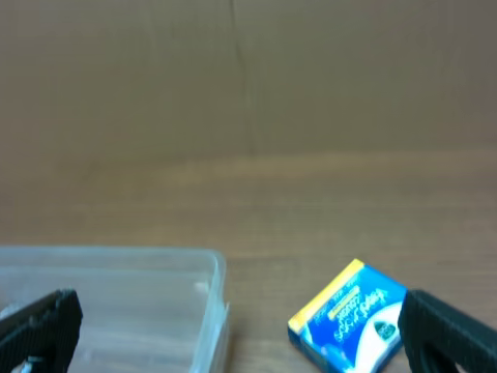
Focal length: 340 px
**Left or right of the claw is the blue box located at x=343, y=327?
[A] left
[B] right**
B

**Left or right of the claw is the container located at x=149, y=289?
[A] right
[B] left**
B

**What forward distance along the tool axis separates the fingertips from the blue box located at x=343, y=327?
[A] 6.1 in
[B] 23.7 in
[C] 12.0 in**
A

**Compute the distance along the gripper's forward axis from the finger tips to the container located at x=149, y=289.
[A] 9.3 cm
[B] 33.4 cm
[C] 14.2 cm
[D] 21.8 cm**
D

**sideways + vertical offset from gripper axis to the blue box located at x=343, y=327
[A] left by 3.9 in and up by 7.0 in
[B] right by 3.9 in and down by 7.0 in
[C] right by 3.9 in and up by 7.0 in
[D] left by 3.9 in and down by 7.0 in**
B

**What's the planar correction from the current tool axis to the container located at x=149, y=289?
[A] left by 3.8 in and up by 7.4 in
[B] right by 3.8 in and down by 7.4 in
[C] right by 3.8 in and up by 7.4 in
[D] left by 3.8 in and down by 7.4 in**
D

